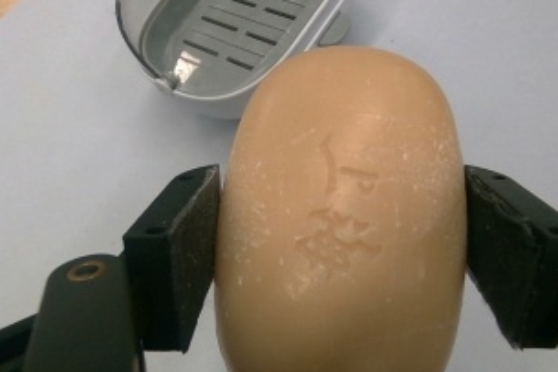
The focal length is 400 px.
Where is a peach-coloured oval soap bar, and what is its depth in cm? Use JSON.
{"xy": [341, 259], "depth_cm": 7.9}
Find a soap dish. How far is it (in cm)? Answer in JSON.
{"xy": [209, 33], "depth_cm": 20.1}
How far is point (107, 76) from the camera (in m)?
0.235
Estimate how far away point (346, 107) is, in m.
0.090
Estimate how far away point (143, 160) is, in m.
0.220
